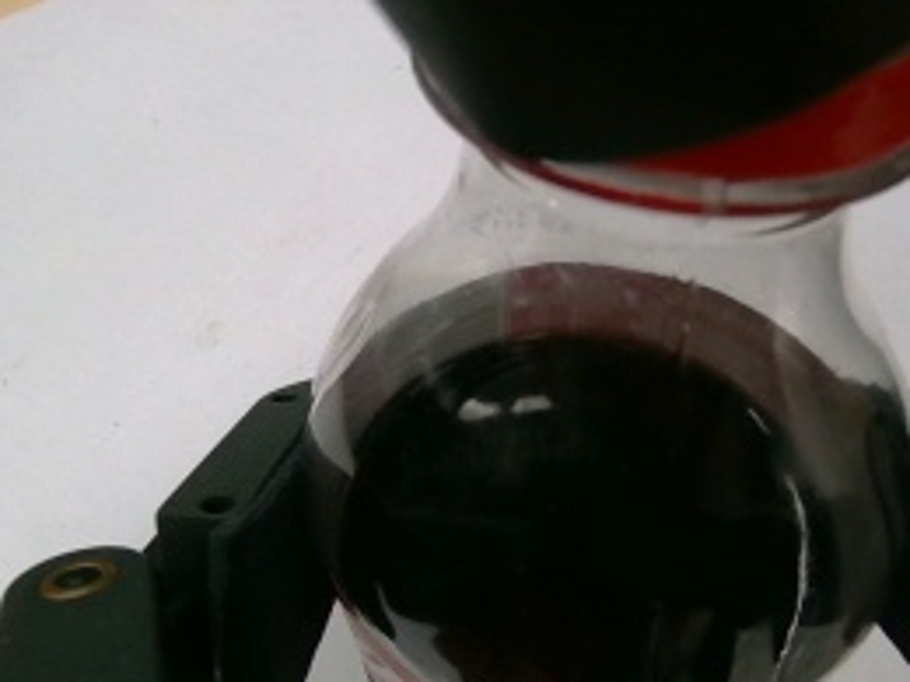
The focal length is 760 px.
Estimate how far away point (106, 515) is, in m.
0.209
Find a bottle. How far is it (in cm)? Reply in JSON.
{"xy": [607, 445], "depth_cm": 6.7}
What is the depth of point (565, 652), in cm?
7.0
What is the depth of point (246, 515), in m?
0.074
